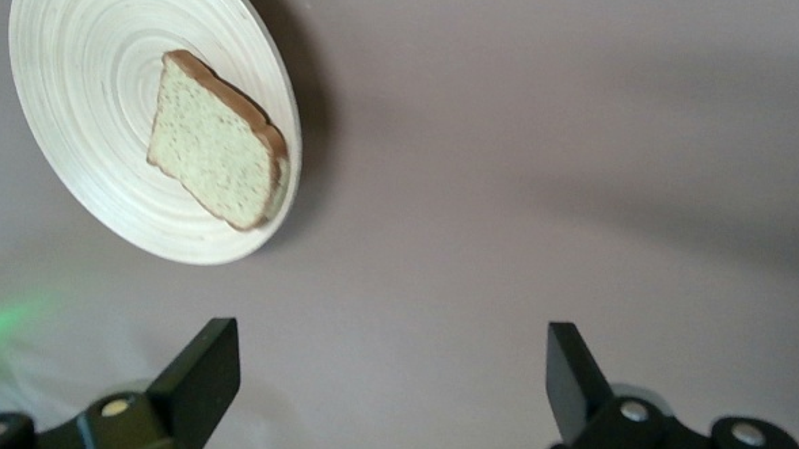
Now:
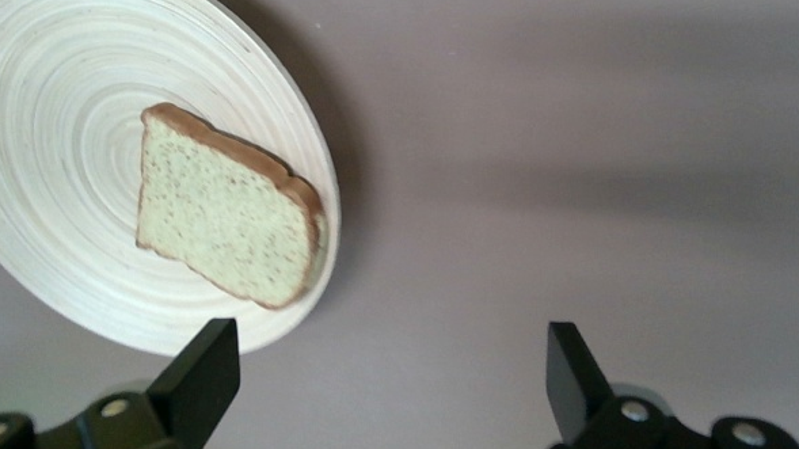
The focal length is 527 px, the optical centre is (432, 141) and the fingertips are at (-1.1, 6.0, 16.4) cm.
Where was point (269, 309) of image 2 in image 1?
[237, 230]
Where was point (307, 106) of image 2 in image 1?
[284, 69]
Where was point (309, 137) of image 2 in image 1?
[283, 94]
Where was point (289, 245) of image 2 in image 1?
[256, 179]
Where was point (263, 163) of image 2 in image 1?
[247, 110]
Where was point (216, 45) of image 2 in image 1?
[223, 10]
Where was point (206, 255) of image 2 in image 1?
[196, 177]
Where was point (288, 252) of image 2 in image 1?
[254, 185]
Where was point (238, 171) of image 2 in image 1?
[226, 113]
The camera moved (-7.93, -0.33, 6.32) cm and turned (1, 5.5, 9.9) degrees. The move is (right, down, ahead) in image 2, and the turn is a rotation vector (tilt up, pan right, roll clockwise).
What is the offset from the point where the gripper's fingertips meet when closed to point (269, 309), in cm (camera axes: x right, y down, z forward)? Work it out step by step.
Same point in image 1: (237, 230)
Lens distortion: small
Without the rotation = (237, 230) rotated by (-1, -5.5, -9.9) degrees = (197, 281)
Disparity in x = 197 − 269 = -72 px
Pixels from centre = 197 − 432 = -235 px
Depth = (focal length × move right − pixels from centre × move ahead) / disparity = (527 × (-7.93) − (-235) × 6.32) / (-72) = (-4179.11 − (-1485.2)) / (-72) = -2693.91 / (-72) = 37.4 cm
Right of the camera ≈ -11.7 cm
Down from the camera ≈ 12.0 cm
From the fingertips = (right, down, depth) − fingertips = (-11.7, 12.0, 37.4) − (-1.1, 6.0, 16.4) = (-10.6, 6.0, 21.0) cm
Between the fingers? no
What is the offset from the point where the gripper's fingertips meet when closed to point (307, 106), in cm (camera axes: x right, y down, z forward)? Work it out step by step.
Same point in image 1: (284, 69)
Lens distortion: small
Without the rotation = (284, 69) rotated by (-1, -5.5, -9.9) degrees = (218, 108)
Disparity in x = 218 − 307 = -89 px
Pixels from centre = 218 − 432 = -214 px
Depth = (focal length × move right − pixels from centre × move ahead) / disparity = (527 × (-7.93) − (-214) × 6.32) / (-89) = (-4179.11 − (-1352.48)) / (-89) = -2826.63 / (-89) = 31.8 cm
Right of the camera = (x − centre x) × depth / focal length = (307 − 432) × 31.8 / 527 = -7.5 cm
Down from the camera = (y − centre y) × depth / focal length = (106 − 141) × 31.8 / 527 = -2.1 cm
From the fingertips = (right, down, depth) − fingertips = (-7.5, -2.1, 31.8) − (-1.1, 6.0, 16.4) = (-6.4, -8.1, 15.4) cm
Between the fingers? no
